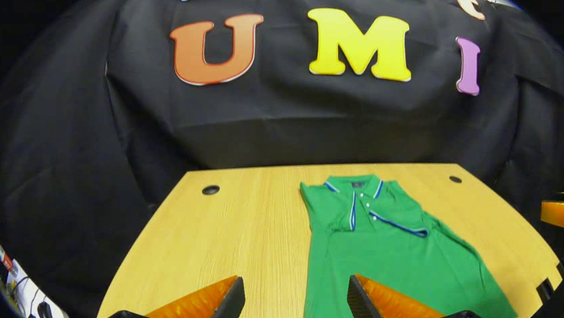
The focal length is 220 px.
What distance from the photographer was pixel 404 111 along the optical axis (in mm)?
631

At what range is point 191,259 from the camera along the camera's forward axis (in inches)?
12.75

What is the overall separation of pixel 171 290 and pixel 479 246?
1.934 ft

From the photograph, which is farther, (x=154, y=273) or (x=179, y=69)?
(x=179, y=69)

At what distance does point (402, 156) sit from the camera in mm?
704

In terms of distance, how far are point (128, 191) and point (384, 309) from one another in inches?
32.85

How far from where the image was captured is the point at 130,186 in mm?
646

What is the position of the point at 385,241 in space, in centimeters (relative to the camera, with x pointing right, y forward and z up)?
(19.2, 33.7, -16.8)

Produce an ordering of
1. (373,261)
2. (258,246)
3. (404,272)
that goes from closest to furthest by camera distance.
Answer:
(404,272) < (373,261) < (258,246)

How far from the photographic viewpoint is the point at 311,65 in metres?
0.601

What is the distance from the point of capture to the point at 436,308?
171 millimetres

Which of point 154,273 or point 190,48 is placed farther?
point 190,48

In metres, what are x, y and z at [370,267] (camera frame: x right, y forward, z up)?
(0.141, 0.281, -0.193)

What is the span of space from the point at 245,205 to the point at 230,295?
1.362 ft

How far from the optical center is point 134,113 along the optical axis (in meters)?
0.611

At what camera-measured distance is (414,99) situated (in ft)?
2.017

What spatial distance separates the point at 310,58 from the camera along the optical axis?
0.595m

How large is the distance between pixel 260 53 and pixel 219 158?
412 mm

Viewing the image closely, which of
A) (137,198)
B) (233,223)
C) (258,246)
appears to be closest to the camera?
(258,246)

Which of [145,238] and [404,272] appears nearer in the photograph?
[404,272]

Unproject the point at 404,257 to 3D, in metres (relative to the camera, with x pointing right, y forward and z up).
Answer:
(0.212, 0.289, -0.184)

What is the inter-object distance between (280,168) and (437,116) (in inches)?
24.04

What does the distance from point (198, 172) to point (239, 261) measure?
0.490 m
